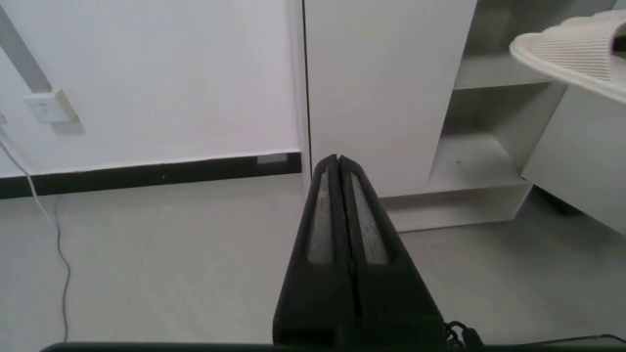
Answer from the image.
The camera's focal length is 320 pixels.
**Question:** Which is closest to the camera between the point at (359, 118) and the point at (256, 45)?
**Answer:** point at (359, 118)

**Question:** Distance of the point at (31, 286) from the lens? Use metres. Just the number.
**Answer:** 0.731

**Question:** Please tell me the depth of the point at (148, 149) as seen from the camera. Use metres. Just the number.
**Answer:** 0.871

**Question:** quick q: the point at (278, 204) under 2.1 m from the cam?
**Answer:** Yes.

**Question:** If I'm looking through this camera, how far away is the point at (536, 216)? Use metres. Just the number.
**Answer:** 0.856

